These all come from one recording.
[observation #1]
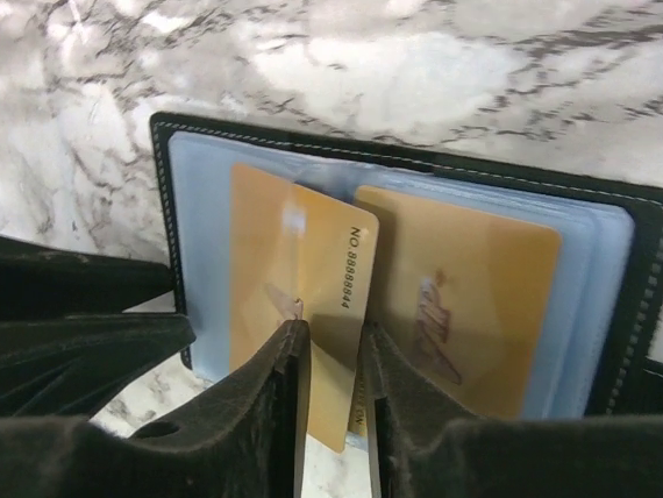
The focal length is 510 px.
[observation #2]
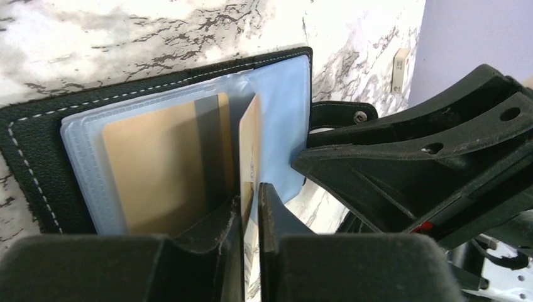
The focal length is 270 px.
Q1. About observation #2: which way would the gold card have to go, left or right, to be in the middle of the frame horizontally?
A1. Right.

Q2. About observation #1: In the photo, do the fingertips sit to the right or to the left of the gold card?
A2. Left.

